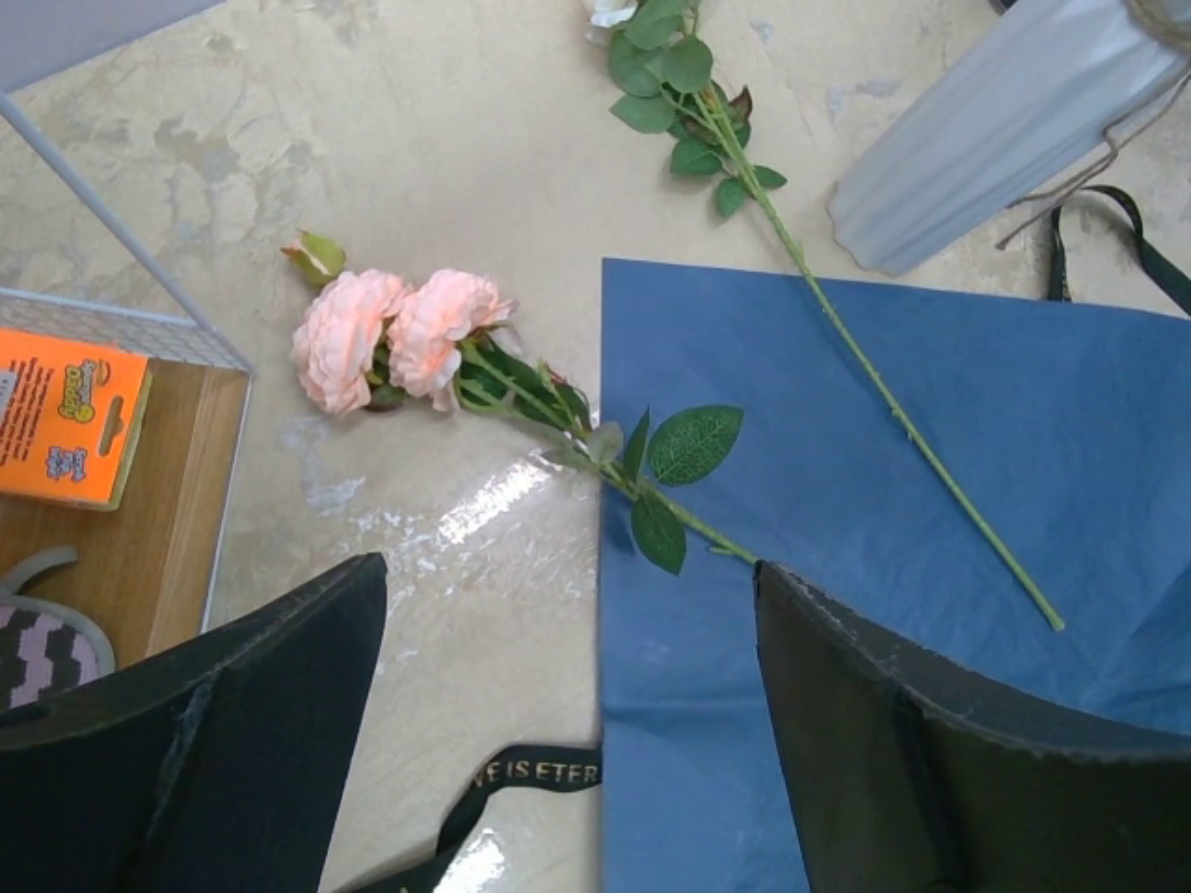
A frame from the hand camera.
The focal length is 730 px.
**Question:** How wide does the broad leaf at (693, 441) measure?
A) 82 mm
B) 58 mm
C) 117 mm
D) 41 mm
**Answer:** D

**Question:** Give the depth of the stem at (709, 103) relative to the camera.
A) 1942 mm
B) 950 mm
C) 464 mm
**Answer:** C

